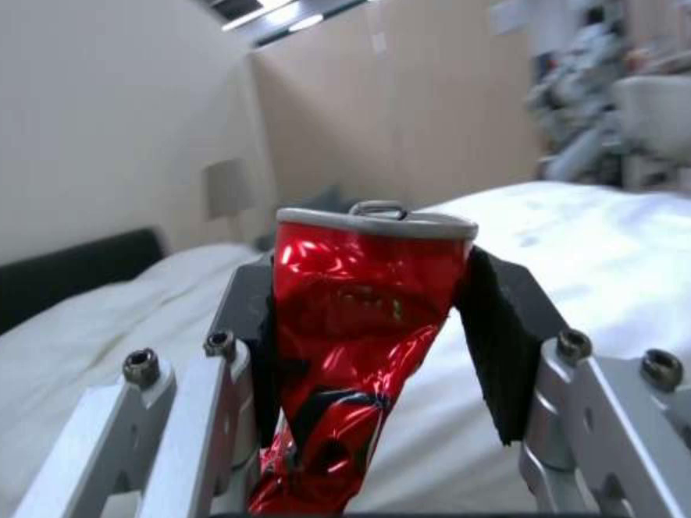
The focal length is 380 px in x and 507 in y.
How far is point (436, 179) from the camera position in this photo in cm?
331.7

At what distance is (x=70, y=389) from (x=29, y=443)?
0.407 feet

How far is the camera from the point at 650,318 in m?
0.47

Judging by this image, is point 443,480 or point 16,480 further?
point 16,480

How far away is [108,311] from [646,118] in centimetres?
279.2

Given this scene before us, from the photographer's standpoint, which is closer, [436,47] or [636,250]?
[636,250]

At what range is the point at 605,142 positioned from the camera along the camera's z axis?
210.4 cm

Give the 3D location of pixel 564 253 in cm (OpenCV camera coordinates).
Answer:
(41.6, -0.9, 72.2)

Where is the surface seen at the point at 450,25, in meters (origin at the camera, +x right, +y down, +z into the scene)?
(0.910, -1.518, 3.280)

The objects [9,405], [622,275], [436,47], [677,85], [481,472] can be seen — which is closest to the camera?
[481,472]

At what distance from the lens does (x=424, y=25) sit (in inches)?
130.27

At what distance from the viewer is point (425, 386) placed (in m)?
0.48

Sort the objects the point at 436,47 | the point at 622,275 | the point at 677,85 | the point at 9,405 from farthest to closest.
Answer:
the point at 436,47 → the point at 677,85 → the point at 9,405 → the point at 622,275

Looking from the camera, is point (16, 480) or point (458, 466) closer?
point (458, 466)

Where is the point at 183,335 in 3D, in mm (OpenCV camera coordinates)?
(-402, 142, 926)

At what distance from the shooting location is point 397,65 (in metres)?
3.28

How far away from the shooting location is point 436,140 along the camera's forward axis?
3.29 metres

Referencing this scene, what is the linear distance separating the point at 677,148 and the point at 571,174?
1.722 feet

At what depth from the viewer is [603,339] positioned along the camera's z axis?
0.46 metres

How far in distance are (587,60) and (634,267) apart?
199.3 centimetres

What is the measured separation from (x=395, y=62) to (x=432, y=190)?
2.925 feet

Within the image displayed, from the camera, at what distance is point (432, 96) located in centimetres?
330.6

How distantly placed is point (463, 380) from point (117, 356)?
0.79 m
